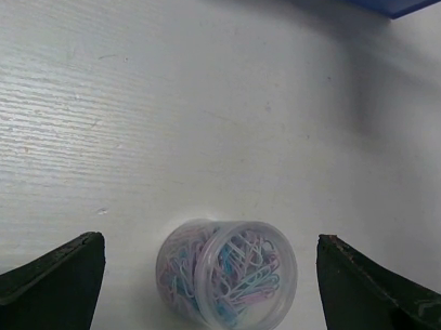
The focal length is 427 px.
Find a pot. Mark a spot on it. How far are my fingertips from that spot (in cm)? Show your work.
Where the fingertips would meet: at (208, 243), depth ≈ 14.9 cm
Pot: at (228, 276), depth ≈ 21.2 cm
Ahead = object depth - fingertip depth = 21.2 - 14.9 = 6.3 cm
Right of the fingertips ≈ 0.8 cm
Down from the fingertips ≈ 2.3 cm
Straight-line distance = √(ahead² + right² + down²) = √(6.3² + 0.8² + 2.3²) = 6.8 cm
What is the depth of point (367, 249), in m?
0.35
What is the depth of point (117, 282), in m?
0.23
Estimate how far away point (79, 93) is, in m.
0.22
